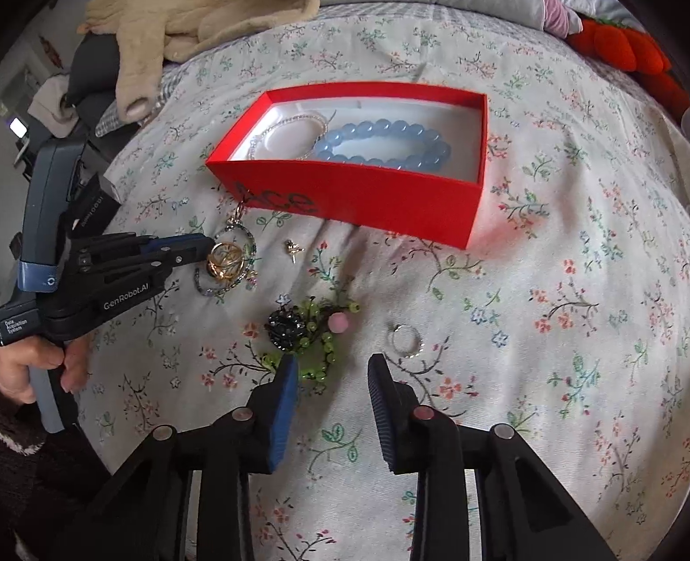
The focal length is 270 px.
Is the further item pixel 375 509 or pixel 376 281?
pixel 376 281

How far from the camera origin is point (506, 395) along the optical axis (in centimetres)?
11.6

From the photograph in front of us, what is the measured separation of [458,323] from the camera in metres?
0.137

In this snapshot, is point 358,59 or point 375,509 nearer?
point 375,509

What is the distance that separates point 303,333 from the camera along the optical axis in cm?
15.3

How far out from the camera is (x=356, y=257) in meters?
0.170

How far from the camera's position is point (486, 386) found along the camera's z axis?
0.395 ft

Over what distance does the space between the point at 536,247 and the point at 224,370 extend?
21.3 centimetres

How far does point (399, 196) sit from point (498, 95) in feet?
0.784

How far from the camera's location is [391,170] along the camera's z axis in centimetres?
11.9

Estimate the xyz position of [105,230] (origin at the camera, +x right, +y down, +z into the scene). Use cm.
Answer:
(-33.5, -7.5, 26.5)

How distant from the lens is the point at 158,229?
22.1 cm

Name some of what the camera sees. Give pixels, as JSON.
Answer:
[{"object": "green bead bracelet", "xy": [312, 335]}]

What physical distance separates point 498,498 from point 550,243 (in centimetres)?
15.6

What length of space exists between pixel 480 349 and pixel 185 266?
8.78 inches

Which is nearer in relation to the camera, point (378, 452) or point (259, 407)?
point (259, 407)

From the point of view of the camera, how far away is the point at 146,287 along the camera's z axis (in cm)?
12.8

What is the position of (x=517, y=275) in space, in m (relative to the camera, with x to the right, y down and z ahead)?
(0.102, -0.004, 0.137)
